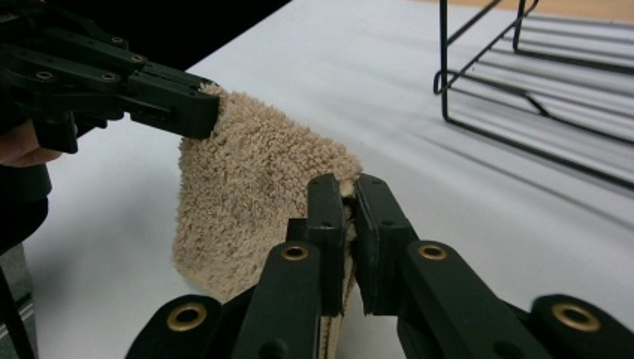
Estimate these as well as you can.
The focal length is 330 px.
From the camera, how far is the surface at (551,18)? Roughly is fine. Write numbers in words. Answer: thirty-one centimetres
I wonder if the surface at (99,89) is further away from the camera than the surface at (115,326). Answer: no
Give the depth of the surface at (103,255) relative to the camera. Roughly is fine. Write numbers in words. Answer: twenty-seven centimetres
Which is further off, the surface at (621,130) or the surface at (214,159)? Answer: the surface at (621,130)
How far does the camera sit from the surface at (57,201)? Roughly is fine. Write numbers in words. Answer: thirty-four centimetres
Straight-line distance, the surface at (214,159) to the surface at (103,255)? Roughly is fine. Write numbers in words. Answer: eighteen centimetres
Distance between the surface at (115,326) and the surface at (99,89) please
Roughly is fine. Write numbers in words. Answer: seventeen centimetres
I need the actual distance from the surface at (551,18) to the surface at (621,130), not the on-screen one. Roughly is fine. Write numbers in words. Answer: sixteen centimetres
